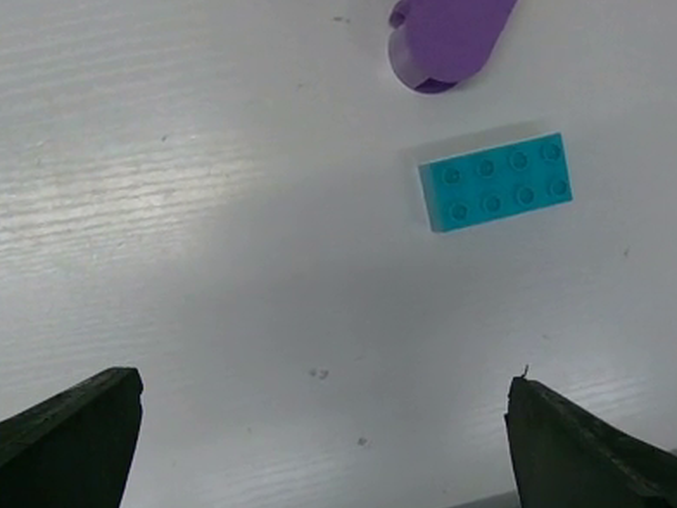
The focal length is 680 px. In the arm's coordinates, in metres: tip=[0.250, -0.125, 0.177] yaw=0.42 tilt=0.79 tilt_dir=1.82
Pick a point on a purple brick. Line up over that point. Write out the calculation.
Purple brick: at (448, 21)
Where the gripper would land: (272, 312)
Offset right in the picture ≈ 0.069 m
Offset up in the picture ≈ 0.123 m
Picture right, in the arm's axes = (cos(yaw), sin(yaw)) = (cos(0.42), sin(0.42)) = (0.913, 0.408)
Picture up, in the arm's axes = (-sin(yaw), cos(yaw)) = (-0.408, 0.913)
Move = offset right × picture right + offset up × picture up = 0.069 × (0.913, 0.408) + 0.123 × (-0.408, 0.913) = (0.013, 0.140) m
Goal = tip + move = (0.250, -0.125) + (0.013, 0.140) = (0.263, 0.015) m
Distance to move = √(0.013² + 0.140²) = 0.141 m
Lined up to begin with (within 0.02 m)? 0.141 ≥ 0.02, so no
